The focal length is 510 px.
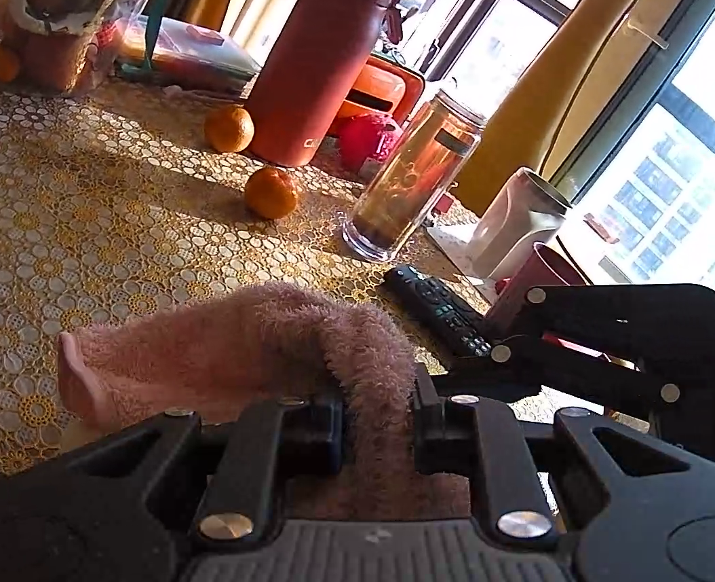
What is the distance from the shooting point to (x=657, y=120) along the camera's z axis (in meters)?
2.32

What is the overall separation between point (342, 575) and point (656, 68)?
1.40 metres

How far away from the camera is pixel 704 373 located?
14.8cm

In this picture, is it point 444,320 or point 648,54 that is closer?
point 444,320

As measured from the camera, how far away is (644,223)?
99.44 inches

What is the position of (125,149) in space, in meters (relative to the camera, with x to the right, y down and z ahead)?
(-0.215, -0.126, 0.421)

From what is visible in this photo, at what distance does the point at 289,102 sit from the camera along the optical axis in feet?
1.70

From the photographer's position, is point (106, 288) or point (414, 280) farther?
point (414, 280)

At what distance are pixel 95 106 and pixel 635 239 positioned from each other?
2825 mm

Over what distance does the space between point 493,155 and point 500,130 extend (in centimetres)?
5.8

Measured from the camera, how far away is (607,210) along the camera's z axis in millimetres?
2611

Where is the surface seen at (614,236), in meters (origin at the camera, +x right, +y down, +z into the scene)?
(1.351, -0.270, 2.425)

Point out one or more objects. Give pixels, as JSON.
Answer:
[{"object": "towel", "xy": [245, 353]}]

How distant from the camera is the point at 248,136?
508 millimetres

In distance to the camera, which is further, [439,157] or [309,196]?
[309,196]

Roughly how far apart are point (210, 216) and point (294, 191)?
3.21 inches

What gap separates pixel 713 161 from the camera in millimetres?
2197

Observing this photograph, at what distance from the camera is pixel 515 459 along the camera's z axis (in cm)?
7.6
